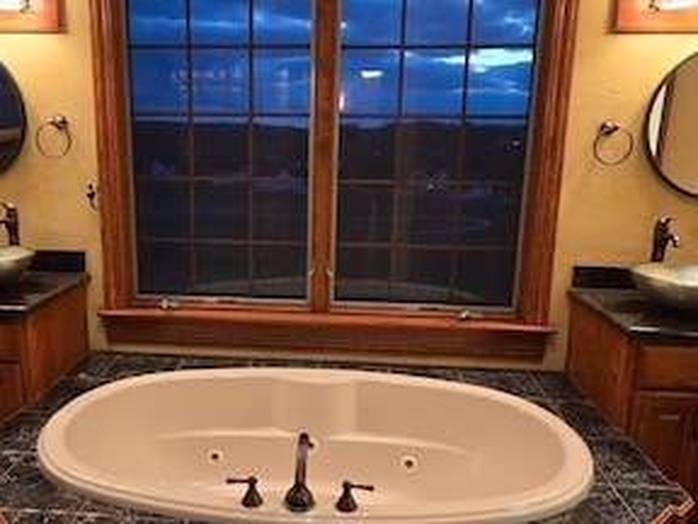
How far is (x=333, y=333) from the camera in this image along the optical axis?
276cm

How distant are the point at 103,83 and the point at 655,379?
7.83 ft

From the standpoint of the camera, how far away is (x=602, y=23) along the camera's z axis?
256 cm

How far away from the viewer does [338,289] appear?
2.87m

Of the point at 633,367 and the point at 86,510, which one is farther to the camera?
the point at 633,367

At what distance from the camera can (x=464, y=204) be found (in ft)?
9.18

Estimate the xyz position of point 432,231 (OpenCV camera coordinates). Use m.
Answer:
(0.35, -0.13, 2.83)

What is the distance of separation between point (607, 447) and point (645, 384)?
0.32 metres

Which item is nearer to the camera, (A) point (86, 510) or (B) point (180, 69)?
(A) point (86, 510)

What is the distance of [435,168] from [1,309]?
1832mm

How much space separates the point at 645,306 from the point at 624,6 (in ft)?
3.74

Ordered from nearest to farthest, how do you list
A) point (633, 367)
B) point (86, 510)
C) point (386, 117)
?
point (86, 510) < point (633, 367) < point (386, 117)

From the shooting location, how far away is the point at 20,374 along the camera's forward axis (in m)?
2.33

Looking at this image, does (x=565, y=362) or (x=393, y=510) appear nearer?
(x=393, y=510)

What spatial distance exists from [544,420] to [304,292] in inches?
44.9

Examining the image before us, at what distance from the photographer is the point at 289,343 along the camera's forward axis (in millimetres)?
2772

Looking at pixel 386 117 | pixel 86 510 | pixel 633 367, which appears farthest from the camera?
pixel 386 117

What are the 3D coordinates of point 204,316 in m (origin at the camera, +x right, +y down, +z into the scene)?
(-0.64, 0.24, 2.73)

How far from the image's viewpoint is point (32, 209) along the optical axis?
271cm

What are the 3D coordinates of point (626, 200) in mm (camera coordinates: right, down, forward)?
(1108, -246, 2706)

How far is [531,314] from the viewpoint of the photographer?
9.09 ft

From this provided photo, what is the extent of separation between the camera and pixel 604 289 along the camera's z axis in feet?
9.08

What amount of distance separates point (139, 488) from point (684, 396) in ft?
6.12
